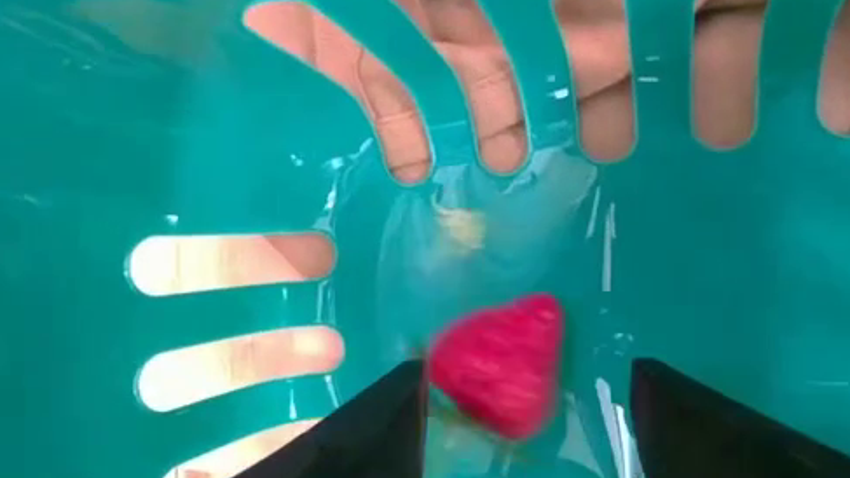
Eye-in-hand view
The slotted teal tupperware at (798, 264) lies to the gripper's right.
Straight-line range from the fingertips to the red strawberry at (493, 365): 26 mm.
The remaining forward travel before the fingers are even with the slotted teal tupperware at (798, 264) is 24 mm.
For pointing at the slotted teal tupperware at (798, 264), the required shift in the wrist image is up.
